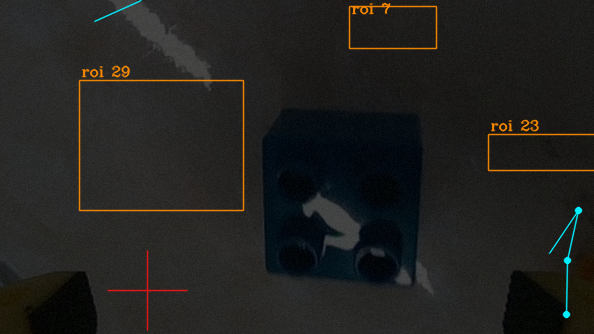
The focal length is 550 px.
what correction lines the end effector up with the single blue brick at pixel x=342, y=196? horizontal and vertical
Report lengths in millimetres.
Right: 8 millimetres, up: 7 millimetres
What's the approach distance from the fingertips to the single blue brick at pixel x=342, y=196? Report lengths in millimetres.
19 millimetres
